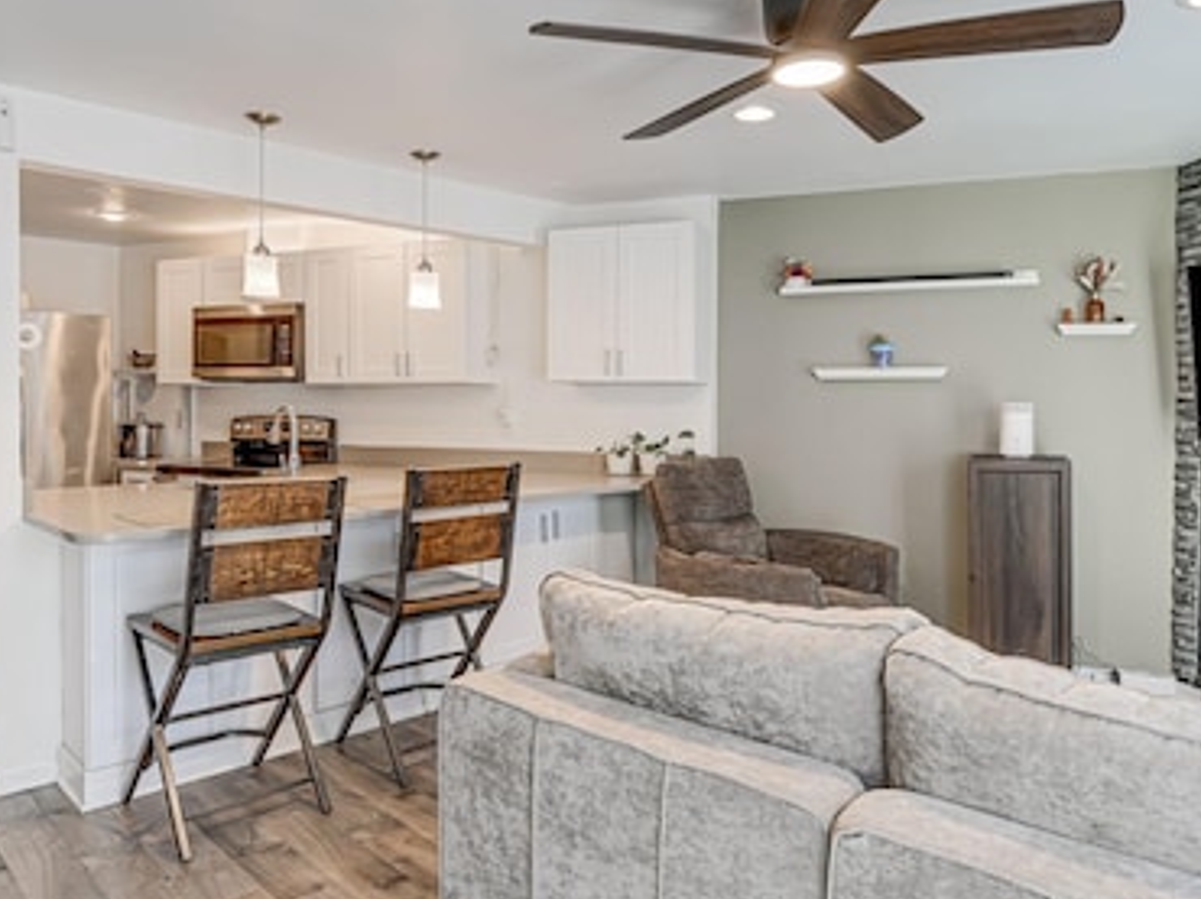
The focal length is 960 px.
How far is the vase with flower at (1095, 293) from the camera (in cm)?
437.1
